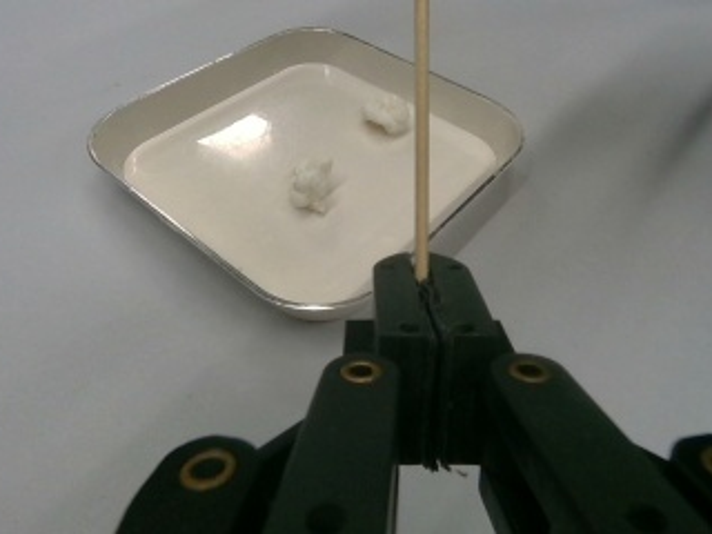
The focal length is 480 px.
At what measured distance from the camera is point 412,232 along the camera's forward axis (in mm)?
198

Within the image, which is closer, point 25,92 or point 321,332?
point 321,332

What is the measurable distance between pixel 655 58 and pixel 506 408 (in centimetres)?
32.7

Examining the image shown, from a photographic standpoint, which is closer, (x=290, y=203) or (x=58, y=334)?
(x=58, y=334)

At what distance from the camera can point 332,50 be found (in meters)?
0.270

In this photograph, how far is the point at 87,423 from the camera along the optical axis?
0.147 meters

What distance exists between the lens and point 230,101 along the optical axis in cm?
25.1

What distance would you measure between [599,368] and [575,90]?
0.180m

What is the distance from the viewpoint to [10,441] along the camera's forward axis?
144 millimetres

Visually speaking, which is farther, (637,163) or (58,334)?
(637,163)

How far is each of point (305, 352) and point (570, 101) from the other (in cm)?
20.9

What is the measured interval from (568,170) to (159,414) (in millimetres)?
203

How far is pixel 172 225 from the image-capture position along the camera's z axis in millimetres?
176

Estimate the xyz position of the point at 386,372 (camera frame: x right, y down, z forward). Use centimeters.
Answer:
(0.4, 1.5, 7.1)

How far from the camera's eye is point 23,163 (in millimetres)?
220

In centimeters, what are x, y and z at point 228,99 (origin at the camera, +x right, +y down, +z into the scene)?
(-6.6, -8.7, 25.2)

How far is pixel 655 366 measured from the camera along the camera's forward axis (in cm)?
16.4
